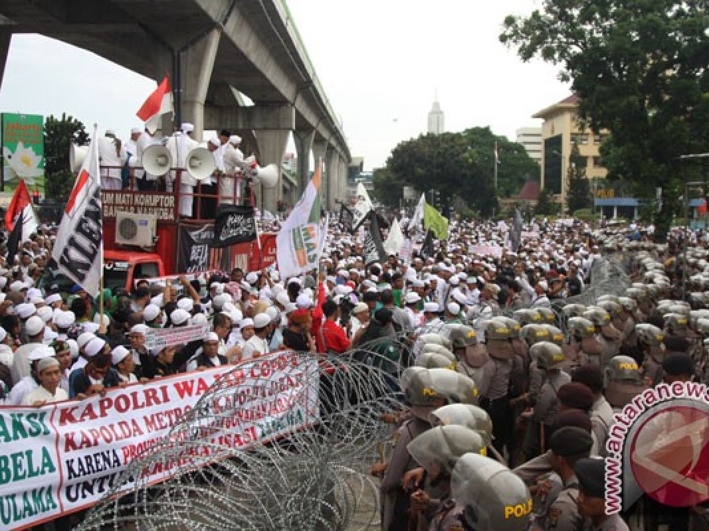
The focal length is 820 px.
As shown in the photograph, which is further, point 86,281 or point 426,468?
point 86,281

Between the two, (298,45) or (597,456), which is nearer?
(597,456)

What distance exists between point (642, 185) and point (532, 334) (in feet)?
74.3

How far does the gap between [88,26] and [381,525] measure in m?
28.6

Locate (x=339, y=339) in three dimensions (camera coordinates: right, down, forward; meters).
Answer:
(-0.17, 0.82, 9.09)

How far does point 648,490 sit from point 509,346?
4659 mm

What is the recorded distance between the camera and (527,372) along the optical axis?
8254 millimetres

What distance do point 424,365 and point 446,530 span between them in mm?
2303

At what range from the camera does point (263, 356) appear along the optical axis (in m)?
6.96

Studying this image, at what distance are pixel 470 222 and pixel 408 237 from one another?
44.4 metres

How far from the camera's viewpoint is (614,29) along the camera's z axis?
28.0 meters

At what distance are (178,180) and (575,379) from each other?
886 cm

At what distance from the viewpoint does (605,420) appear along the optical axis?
5.75 metres

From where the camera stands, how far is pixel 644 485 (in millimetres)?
3279

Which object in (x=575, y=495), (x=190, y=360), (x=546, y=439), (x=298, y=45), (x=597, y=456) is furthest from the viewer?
(x=298, y=45)

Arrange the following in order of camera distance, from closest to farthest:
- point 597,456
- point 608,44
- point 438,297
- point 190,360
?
point 597,456
point 190,360
point 438,297
point 608,44

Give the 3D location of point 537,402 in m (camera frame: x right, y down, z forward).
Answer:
(1.55, 1.17, 6.95)

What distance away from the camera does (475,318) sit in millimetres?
11371

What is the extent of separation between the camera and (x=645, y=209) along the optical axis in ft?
121

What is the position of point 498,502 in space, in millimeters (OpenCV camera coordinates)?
(582, 963, 3316)

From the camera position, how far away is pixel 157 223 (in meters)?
13.4

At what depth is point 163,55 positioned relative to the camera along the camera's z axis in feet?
101
